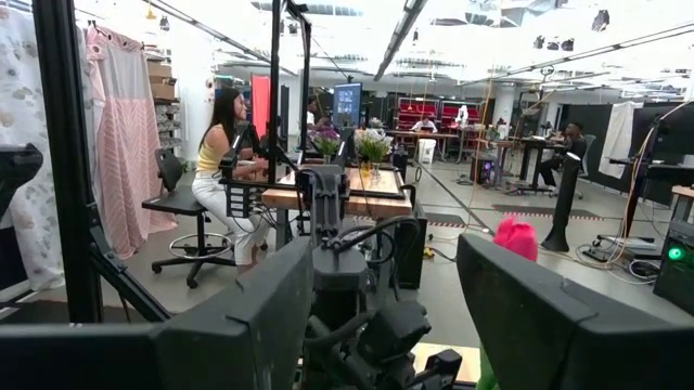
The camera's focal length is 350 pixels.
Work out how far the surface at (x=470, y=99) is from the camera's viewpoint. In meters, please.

It's about 5.418 m away.

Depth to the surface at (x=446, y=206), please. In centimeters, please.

The camera is 484.0 cm from the surface at (x=446, y=206).

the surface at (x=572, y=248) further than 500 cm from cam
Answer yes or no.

No

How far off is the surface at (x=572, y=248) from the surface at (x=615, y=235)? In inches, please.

About 24.7 in apart.

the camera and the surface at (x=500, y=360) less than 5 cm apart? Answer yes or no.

No

